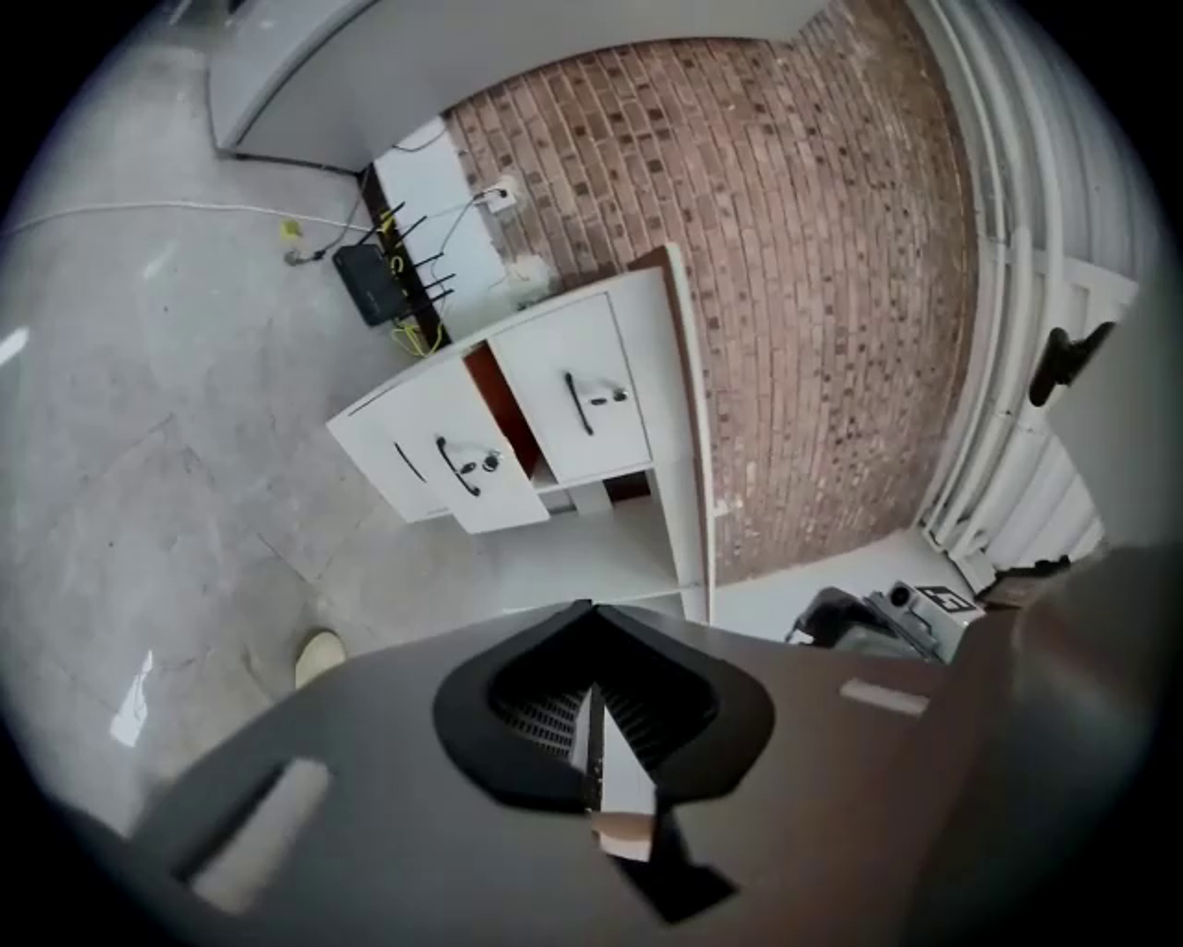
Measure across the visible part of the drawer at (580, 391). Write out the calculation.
Real size ≈ 18.1 cm
Edge pixels: (524, 411), (629, 375)
Size in the image = √((629 − 524)² + (411 − 375)²) = 111 px
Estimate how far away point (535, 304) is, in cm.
86.1
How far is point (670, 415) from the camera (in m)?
0.452
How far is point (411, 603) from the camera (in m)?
0.605
